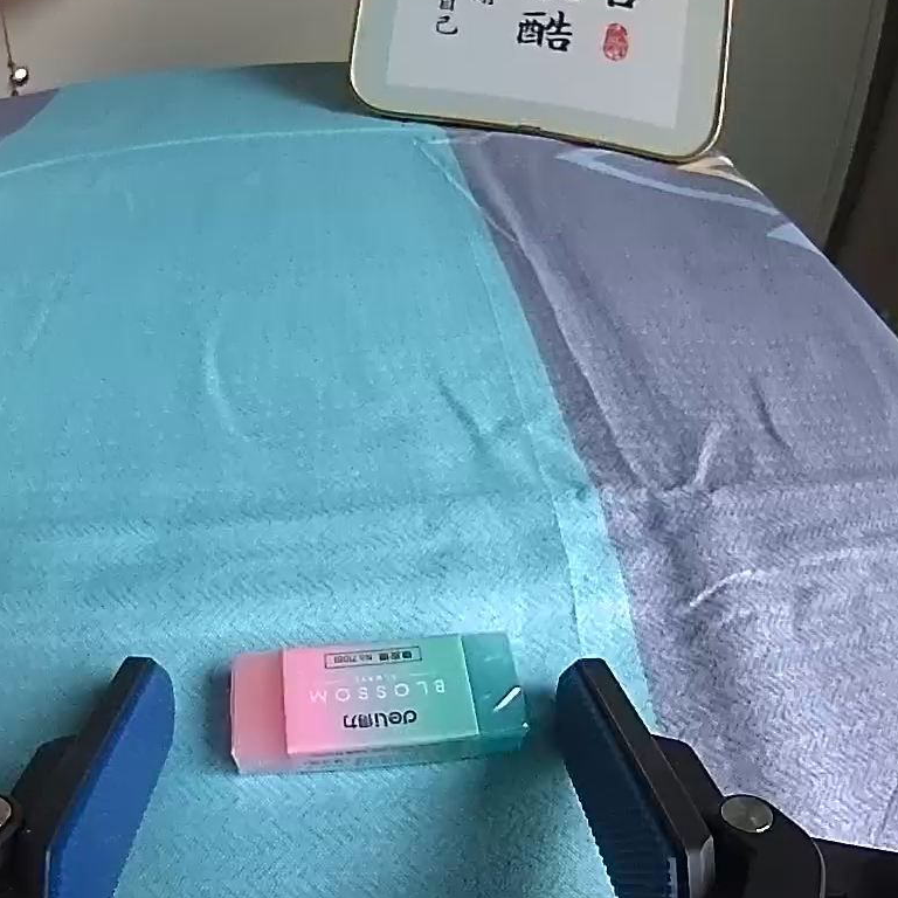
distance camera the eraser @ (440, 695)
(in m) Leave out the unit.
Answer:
0.114
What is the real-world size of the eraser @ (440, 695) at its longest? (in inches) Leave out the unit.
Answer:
1.9
